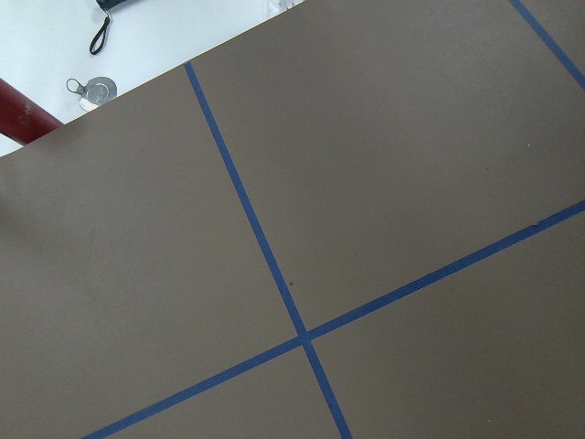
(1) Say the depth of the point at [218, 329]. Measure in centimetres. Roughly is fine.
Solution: 47 centimetres
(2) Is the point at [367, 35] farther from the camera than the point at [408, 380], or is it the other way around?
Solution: the point at [367, 35]
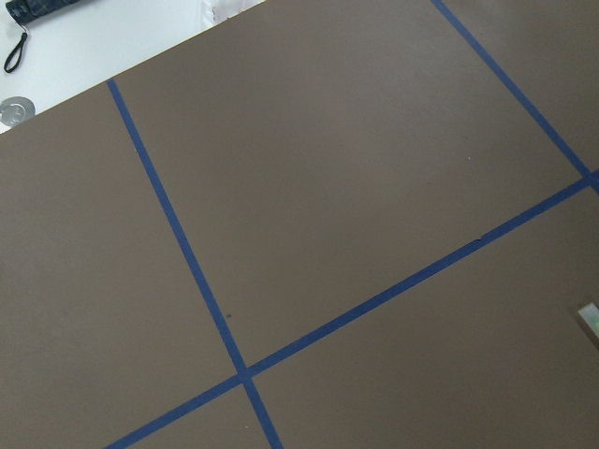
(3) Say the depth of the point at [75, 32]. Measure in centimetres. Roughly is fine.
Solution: 71 centimetres
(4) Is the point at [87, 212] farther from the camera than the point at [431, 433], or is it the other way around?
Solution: the point at [87, 212]
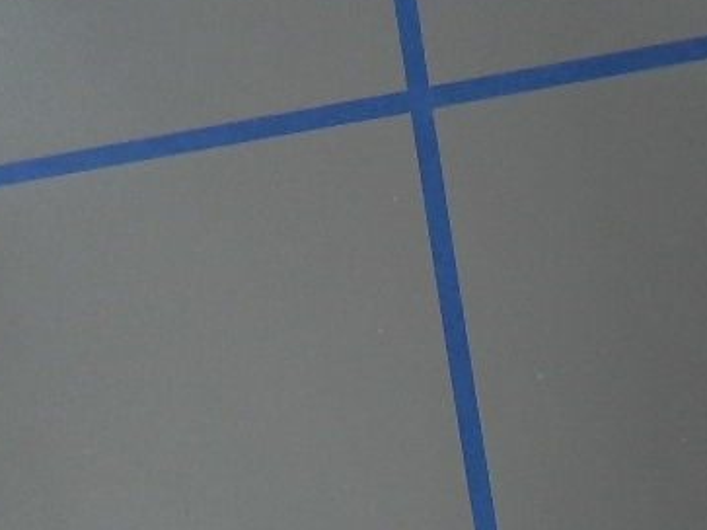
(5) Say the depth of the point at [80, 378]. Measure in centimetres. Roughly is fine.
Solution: 43 centimetres
